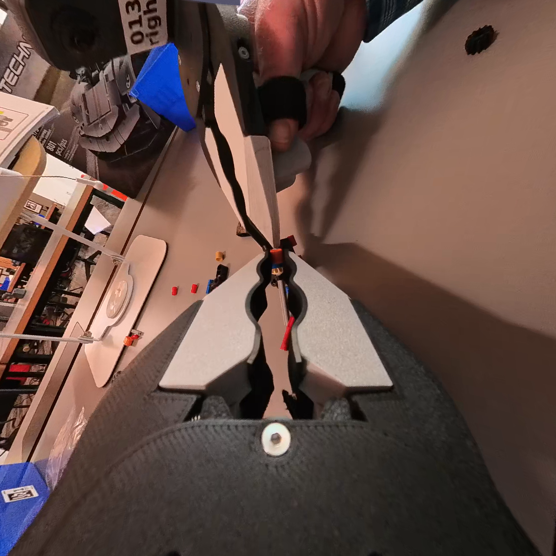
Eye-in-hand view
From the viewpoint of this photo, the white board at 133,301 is thirty-five centimetres away.
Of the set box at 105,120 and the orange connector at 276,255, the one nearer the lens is the orange connector.
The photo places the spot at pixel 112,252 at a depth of thirty-nine centimetres.
